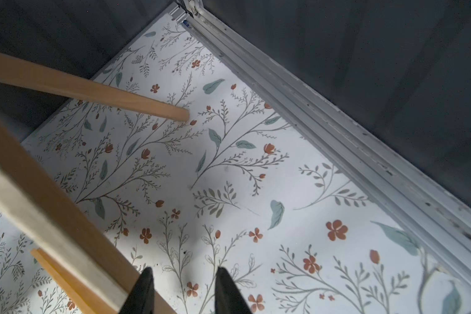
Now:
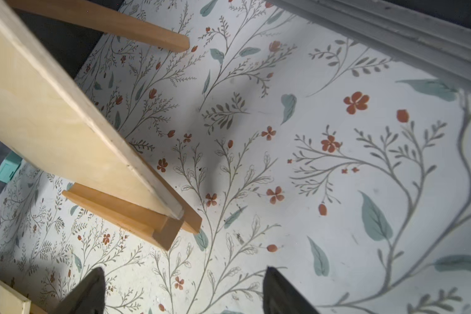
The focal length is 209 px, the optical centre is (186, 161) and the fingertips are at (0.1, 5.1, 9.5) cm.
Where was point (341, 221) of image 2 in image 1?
out of view
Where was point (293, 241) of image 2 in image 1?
out of view
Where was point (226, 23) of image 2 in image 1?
[226, 109]
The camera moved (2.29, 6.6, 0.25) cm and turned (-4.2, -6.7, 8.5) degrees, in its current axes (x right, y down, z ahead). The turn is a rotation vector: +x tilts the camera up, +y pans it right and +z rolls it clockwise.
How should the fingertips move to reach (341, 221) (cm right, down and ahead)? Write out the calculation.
Match in image 1: out of view, so can't triangulate
Estimated depth ~ 15.6 cm
Right of the camera ~ 11.6 cm
Down from the camera ~ 4.2 cm
From the fingertips = (right, down, depth) - fingertips = (11.6, 4.2, 15.6) - (0.1, 5.1, 9.5) = (11.5, -0.9, 6.1) cm
Between the fingers? no
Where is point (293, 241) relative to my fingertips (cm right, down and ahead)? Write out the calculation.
Match in image 1: out of view, so can't triangulate
Estimated depth ~ 17.0 cm
Right of the camera ~ 8.7 cm
Down from the camera ~ 6.1 cm
From the fingertips = (right, down, depth) - fingertips = (8.7, 6.1, 17.0) - (0.1, 5.1, 9.5) = (8.6, 1.0, 7.5) cm
Between the fingers? no
